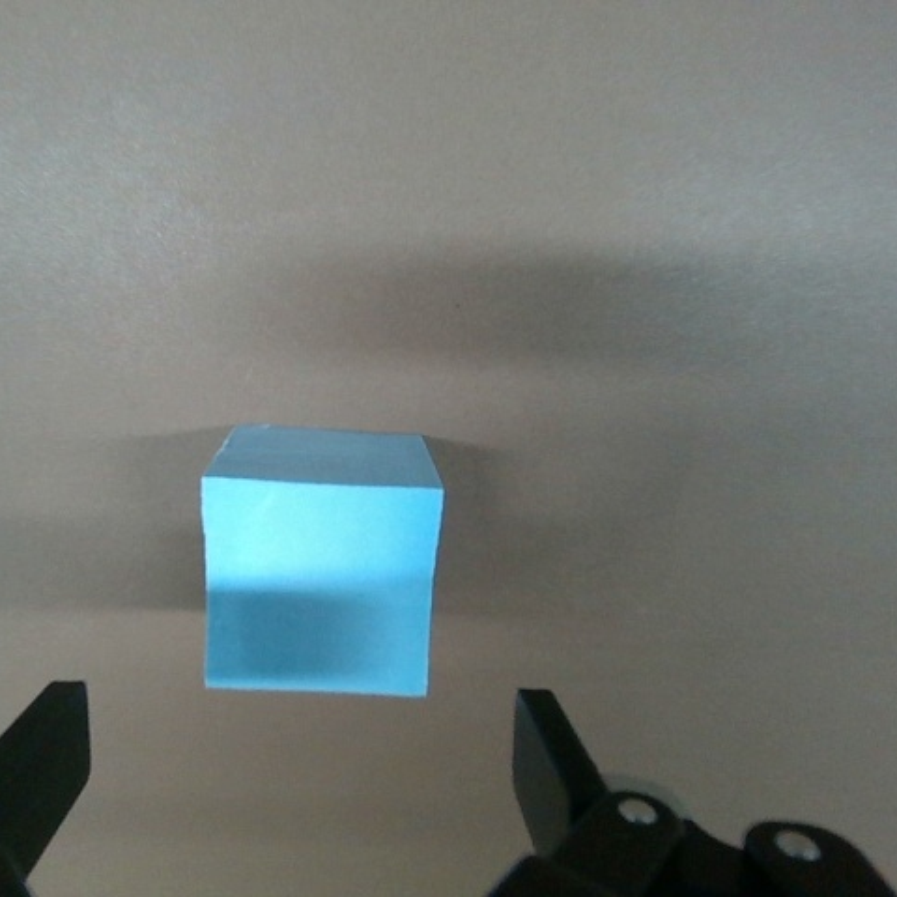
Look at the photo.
Ignoring sideways offset, the sky-blue block at (324, 518) is ahead of the fingertips along the gripper's pointing direction by 0.018 m.
The left/right gap between the gripper fingers and the sky-blue block at (324, 518) measures 0.004 m to the right.
